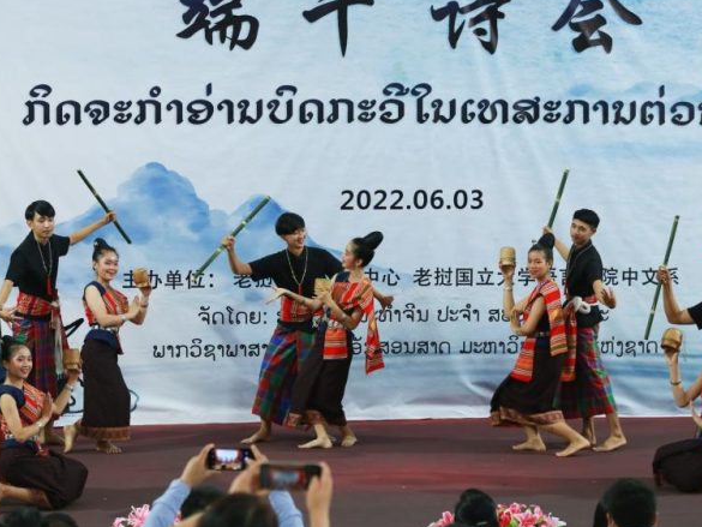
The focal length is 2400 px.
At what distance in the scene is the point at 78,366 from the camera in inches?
389

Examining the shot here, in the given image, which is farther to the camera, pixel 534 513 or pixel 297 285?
pixel 297 285

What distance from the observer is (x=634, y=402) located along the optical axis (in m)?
13.5

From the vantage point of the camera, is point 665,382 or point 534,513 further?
point 665,382

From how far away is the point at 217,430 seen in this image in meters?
12.9

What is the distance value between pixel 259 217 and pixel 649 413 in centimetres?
249

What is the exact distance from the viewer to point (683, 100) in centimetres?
1343

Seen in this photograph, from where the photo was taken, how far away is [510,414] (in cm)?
1155

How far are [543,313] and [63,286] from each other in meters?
2.75

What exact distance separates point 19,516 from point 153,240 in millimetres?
7251

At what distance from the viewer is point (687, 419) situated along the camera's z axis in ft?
44.1

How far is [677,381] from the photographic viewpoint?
9873 millimetres

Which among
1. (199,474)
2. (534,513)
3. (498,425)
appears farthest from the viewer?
(498,425)

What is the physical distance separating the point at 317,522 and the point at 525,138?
9014 mm

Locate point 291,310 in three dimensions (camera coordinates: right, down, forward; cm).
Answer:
(-30, 24, 1218)

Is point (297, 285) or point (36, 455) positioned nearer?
point (36, 455)

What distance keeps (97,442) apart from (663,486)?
3.09 m

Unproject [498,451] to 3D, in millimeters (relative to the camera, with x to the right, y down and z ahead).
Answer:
(725, 925, 11785)

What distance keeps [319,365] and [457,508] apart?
556cm

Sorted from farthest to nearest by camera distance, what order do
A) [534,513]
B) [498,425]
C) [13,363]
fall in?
[498,425] → [13,363] → [534,513]

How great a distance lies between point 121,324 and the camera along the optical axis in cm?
1180

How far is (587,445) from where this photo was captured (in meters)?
11.6

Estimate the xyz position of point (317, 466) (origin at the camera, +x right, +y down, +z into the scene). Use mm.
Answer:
(-62, 372, 4409)
